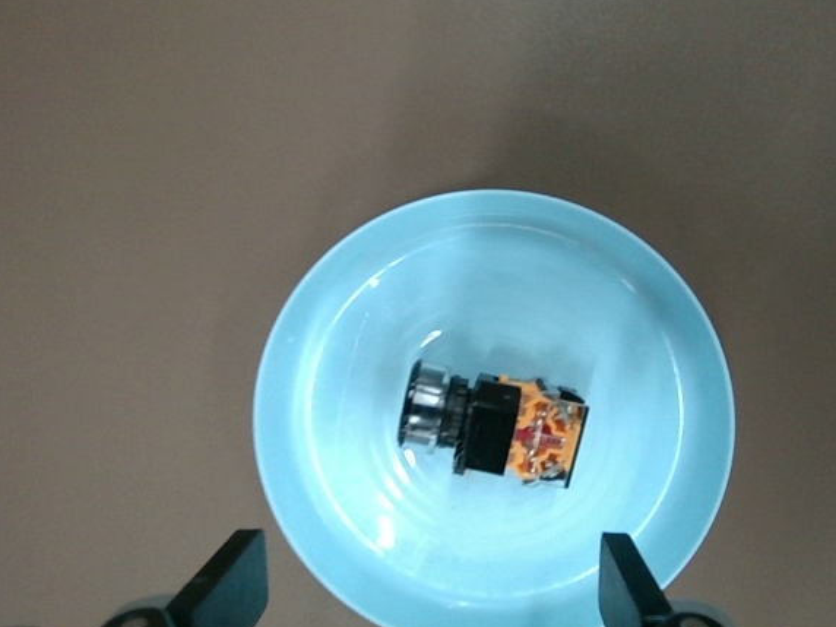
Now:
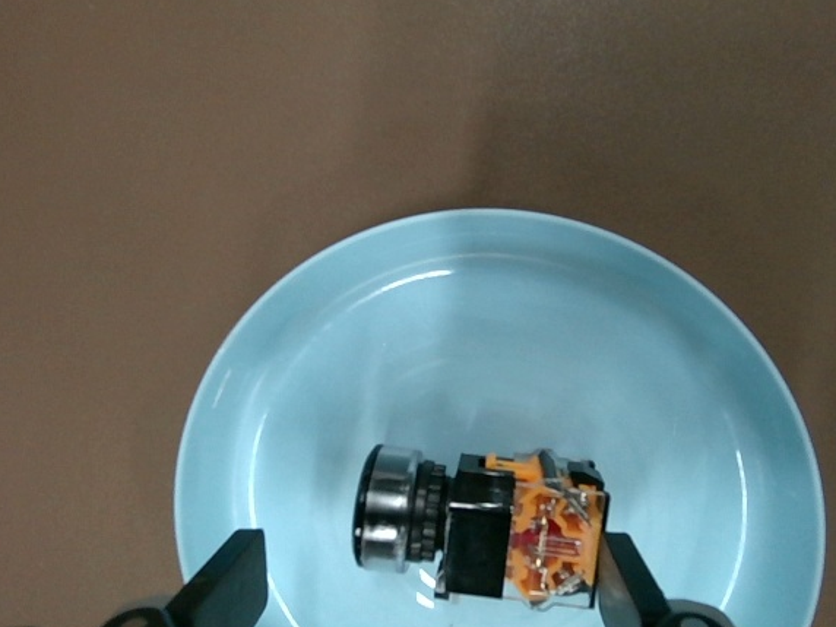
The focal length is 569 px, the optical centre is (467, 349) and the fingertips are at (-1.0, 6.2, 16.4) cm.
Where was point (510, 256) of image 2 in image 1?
[522, 227]
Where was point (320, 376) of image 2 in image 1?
[372, 311]
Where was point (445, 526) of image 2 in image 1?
[467, 422]
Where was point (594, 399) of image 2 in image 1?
[580, 343]
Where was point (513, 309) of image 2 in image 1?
[523, 268]
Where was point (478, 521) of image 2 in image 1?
[492, 418]
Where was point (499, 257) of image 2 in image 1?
[513, 228]
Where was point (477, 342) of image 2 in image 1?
[494, 292]
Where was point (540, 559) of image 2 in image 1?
[533, 449]
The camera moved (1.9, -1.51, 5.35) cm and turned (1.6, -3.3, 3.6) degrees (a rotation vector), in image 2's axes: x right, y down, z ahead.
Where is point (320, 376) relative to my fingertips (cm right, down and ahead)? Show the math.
Same point in image 1: (372, 311)
Lens distortion: small
With the camera's turn undone = (372, 311) rotated by (-1.6, 3.3, -3.6) degrees = (404, 332)
Shift in x = 404 − 320 = 84 px
Pixels from centre = 404 − 467 = -63 px
Depth = (focal length × move right − pixels from centre × move ahead) ÷ shift = (569 × 1.9 − (-63) × 5.35) ÷ 84 = (1081.1 − (-337.05)) ÷ 84 = 1418.15 ÷ 84 = 16.9 cm
Right of the camera = (x − centre x) × depth ÷ focal length = (320 − 467) × 16.9 ÷ 569 = -4.4 cm
Down from the camera = (y − centre y) × depth ÷ focal length = (376 − 349) × 16.9 ÷ 569 = 0.8 cm
From the fingertips = (right, down, depth) − fingertips = (-4.4, 0.8, 16.9) − (-1.0, 6.2, 16.4) = (-3.4, -5.4, 0.5) cm
Between the fingers? no
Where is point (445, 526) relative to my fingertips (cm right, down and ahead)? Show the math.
Same point in image 1: (467, 422)
Lens distortion: small
With the camera's turn undone = (467, 422) rotated by (-1.6, 3.3, -3.6) degrees = (505, 437)
Shift in y = 437 − 526 = -89 px
Pixels from centre = 437 − 349 = 88 px
Depth = (focal length × move down − pixels from centre × move ahead) ÷ shift = (569 × (-1.51) − 88 × 5.35) ÷ (-89) = (-859.19 − 470.8) ÷ (-89) = -1329.99 ÷ (-89) = 14.9 cm
Right of the camera = (x − centre x) × depth ÷ focal length = (445 − 467) × 14.9 ÷ 569 = -0.6 cm
Down from the camera = (y − centre y) × depth ÷ focal length = (526 − 349) × 14.9 ÷ 569 = 4.6 cm
From the fingertips = (right, down, depth) − fingertips = (-0.6, 4.6, 14.9) − (-1.0, 6.2, 16.4) = (0.4, -1.6, -1.5) cm
Between the fingers? maybe
